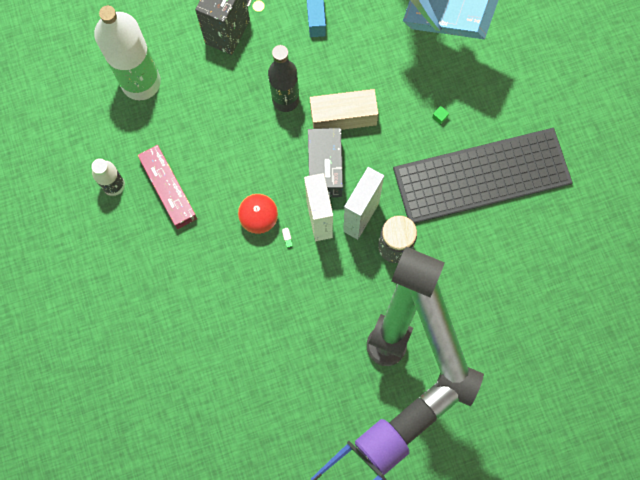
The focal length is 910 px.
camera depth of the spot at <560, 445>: 1.81 metres.
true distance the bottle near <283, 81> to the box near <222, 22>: 0.18 metres.
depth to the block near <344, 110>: 1.92 metres.
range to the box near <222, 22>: 1.88 metres.
